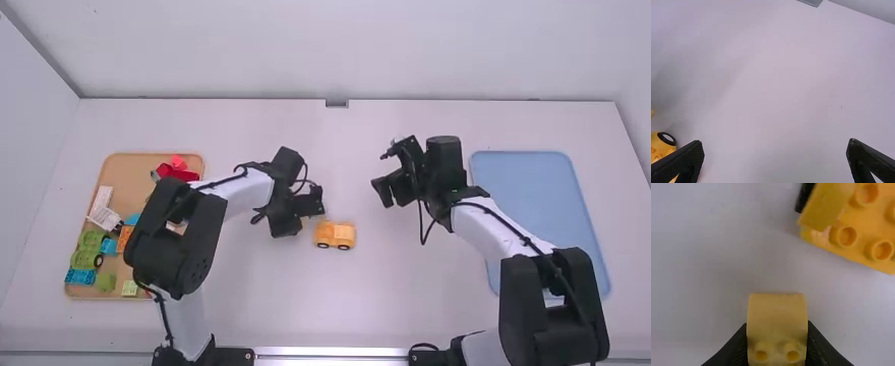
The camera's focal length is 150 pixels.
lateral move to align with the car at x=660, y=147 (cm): 15.0 to the left
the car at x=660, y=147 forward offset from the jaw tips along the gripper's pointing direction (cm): 7.4
